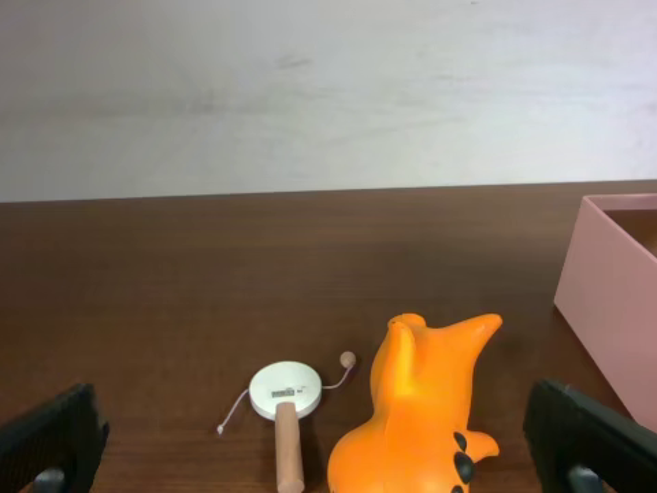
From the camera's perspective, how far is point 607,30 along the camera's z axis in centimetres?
52.6

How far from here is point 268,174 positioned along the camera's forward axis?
0.616 m

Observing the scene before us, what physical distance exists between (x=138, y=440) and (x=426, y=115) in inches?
19.04

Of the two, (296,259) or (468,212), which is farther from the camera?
(468,212)

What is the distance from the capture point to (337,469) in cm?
21.7

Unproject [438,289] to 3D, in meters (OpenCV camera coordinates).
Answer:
(0.102, 0.040, 0.415)

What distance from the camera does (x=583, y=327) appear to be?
0.342 metres

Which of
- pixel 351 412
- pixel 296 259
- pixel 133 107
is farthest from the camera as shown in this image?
pixel 133 107

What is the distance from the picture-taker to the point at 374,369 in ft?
0.856

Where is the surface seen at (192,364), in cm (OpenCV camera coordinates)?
(-10.6, 9.2, 34.3)

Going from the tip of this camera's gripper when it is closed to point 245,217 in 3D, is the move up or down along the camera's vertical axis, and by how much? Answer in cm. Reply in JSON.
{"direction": "up", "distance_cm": 7.1}

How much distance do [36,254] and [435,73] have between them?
1.716ft

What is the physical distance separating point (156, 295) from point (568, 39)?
21.60 inches

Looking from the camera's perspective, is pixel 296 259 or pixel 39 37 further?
pixel 39 37

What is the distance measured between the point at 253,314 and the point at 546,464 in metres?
0.326

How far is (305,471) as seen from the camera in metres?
0.263

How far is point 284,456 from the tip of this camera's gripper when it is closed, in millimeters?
183

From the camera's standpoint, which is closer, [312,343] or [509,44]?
[312,343]

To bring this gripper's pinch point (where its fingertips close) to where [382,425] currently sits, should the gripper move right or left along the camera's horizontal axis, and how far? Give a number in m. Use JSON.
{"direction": "right", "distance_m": 0.030}

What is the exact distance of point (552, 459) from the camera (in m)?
0.087

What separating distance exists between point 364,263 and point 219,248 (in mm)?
164

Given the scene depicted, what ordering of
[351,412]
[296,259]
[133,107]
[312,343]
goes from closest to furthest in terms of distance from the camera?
1. [351,412]
2. [312,343]
3. [296,259]
4. [133,107]

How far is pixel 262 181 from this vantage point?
0.622 meters

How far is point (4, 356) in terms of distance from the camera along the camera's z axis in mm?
356

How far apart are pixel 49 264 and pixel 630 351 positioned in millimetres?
536

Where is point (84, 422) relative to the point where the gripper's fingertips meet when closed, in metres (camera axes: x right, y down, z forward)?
(-0.045, 0.001, -0.009)

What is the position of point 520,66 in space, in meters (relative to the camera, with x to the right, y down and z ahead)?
(0.235, -0.220, 0.546)
